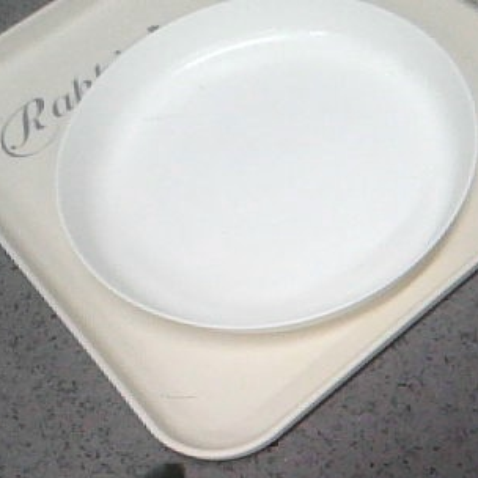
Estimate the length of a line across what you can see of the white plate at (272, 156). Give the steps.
True size ≈ 18.2 cm
Edges: (57, 165), (474, 165)
Apparent size = 474 - 57 = 417 px
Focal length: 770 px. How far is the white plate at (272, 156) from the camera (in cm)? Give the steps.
Depth = focal length · true size / apparent size = 770 · 18.2 / 417 = 33.6 cm
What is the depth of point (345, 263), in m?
0.322
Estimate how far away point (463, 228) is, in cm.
32.6
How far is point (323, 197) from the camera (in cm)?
33.8
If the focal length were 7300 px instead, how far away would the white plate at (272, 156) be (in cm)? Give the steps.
Depth = focal length · true size / apparent size = 7300 · 18.2 / 417 = 318.6 cm
